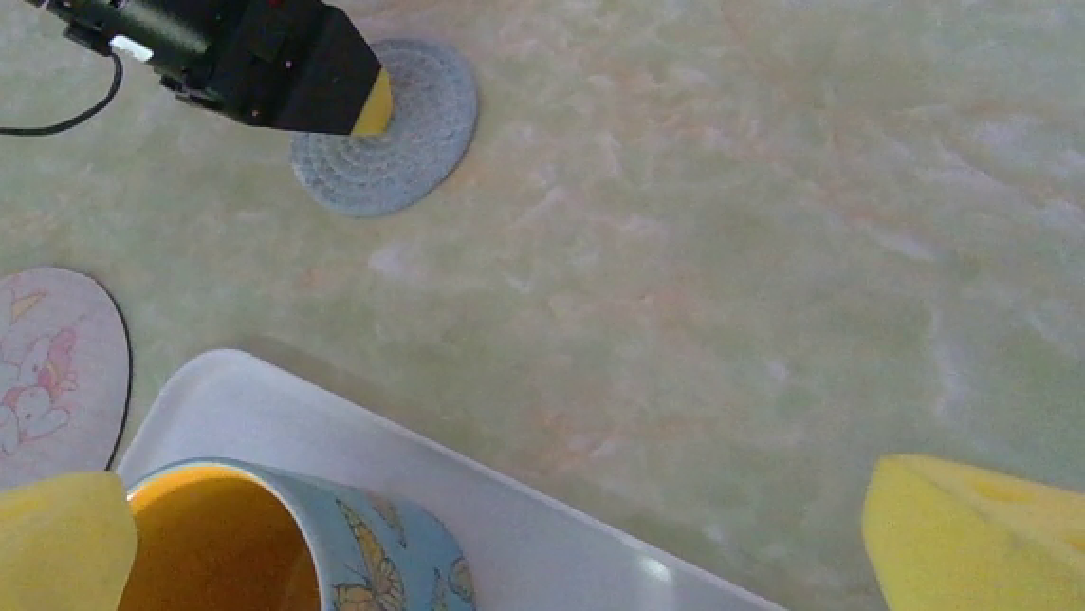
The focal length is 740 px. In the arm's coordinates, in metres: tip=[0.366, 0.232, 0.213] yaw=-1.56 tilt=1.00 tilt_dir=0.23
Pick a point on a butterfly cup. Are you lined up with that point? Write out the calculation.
Butterfly cup: at (264, 564)
Going straight down, the gripper lands at: (680, 583)
Error right in the picture ≈ -0.147 m
Error up in the picture ≈ 0.009 m
Picture right, in the arm's axes = (cos(yaw), sin(yaw)) = (cos(-1.56), sin(-1.56)) = (0.011, -1.000)
Picture up, in the arm's axes = (-sin(yaw), cos(yaw)) = (1.000, 0.011)
Move = error right · picture right + error up · picture up = -0.147 · (0.011, -1.000) + 0.009 · (1.000, 0.011) = (0.007, 0.147) m
New position = tip + move = (0.366, 0.232) + (0.007, 0.147) = (0.373, 0.379) m
Length of the move = √(0.007² + 0.147²) = 0.147 m
Lined up (within 0.02 m)? 0.147 ≥ 0.02, so no
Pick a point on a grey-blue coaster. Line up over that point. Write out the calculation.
Grey-blue coaster: at (361, 175)
Going straight down, the gripper lands at: (680, 583)
Error right in the picture ≈ -0.131 m
Error up in the picture ≈ 0.188 m
Picture right, in the arm's axes = (cos(yaw), sin(yaw)) = (cos(-1.56), sin(-1.56)) = (0.011, -1.000)
Picture up, in the arm's axes = (-sin(yaw), cos(yaw)) = (1.000, 0.011)
Move = error right · picture right + error up · picture up = -0.131 · (0.011, -1.000) + 0.188 · (1.000, 0.011) = (0.187, 0.133) m
New position = tip + move = (0.366, 0.232) + (0.187, 0.133) = (0.553, 0.365) m
Length of the move = √(0.187² + 0.133²) = 0.229 m
Lined up before the move (within 0.02 m)? 0.229 ≥ 0.02, so no
